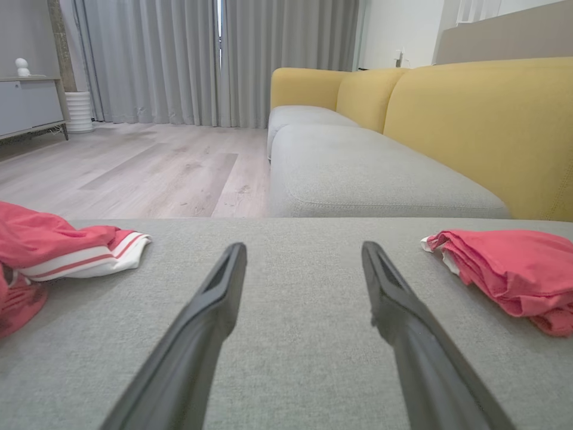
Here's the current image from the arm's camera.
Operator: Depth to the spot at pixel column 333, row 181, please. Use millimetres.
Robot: 679
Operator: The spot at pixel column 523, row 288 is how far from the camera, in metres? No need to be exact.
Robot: 0.22
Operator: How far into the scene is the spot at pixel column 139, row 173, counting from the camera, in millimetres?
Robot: 1805
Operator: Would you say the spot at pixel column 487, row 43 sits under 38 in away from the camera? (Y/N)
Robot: N.
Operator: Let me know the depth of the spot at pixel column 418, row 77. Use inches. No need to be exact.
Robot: 51
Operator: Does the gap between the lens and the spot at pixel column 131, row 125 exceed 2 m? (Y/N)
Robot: Y.
